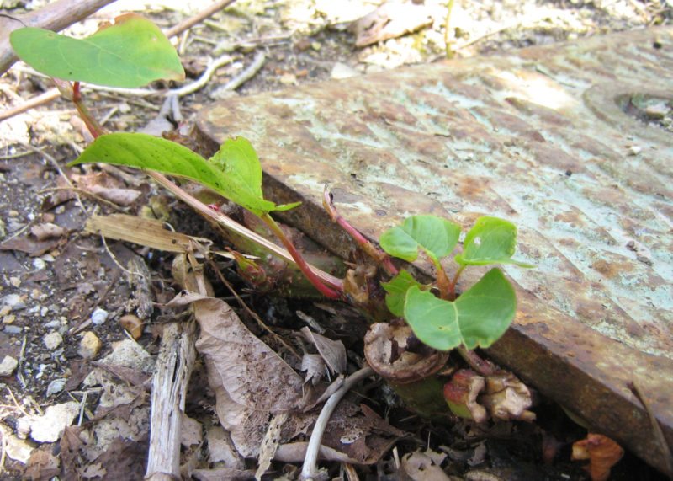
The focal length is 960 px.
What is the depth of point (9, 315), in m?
0.496
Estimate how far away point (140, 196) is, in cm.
57.9
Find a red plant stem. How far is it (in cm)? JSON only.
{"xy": [206, 211], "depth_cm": 47.5}
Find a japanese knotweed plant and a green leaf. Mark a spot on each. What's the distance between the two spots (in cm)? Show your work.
Japanese knotweed plant: pixel (144, 66), depth ~ 43.9 cm
Green leaf: pixel (180, 167), depth ~ 42.3 cm
Gap in the image plane ~ 5.1 cm
Depth gap = 43.9 - 42.3 = 1.6 cm
Straight-line distance = sqrt(gap in the image plane**2 + depth gap**2) = sqrt(5.1**2 + 1.6**2) = 5.3 cm
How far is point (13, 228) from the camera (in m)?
0.545
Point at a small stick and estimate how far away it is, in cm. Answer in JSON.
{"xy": [242, 76], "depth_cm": 74.0}
